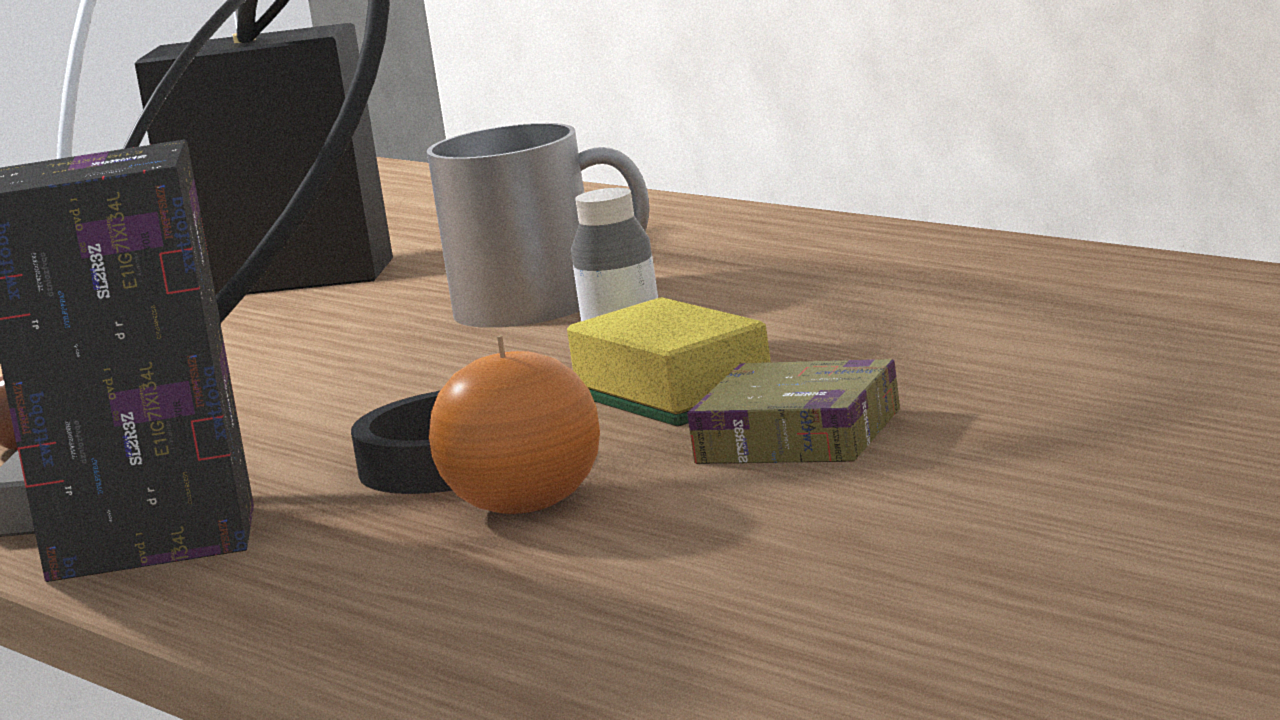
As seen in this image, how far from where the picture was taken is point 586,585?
49.18 inches

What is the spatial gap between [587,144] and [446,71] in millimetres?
173

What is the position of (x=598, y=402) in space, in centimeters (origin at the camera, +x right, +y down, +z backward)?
(-2.1, 2.2, -151.0)

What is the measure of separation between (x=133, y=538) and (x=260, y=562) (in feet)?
0.20

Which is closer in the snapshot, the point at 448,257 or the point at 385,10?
the point at 385,10

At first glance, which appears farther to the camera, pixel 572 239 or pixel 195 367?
pixel 572 239

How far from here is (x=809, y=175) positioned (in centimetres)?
201.5

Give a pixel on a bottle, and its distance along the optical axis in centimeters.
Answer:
[611,254], 155.9 centimeters

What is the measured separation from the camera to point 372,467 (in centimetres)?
141.7

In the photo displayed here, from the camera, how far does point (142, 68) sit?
71.62 inches

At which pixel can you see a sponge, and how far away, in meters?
(662,355), 1.444 meters

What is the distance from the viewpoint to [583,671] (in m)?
1.15

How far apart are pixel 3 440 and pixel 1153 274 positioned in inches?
24.70

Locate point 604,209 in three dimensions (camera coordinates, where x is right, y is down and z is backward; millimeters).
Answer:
(-19, -80, -1559)

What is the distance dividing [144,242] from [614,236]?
1.054ft

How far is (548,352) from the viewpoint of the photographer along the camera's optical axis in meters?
1.62

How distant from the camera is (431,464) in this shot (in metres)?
1.40

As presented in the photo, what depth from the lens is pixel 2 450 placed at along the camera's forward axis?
1.58 metres

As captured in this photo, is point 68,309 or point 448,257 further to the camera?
point 448,257
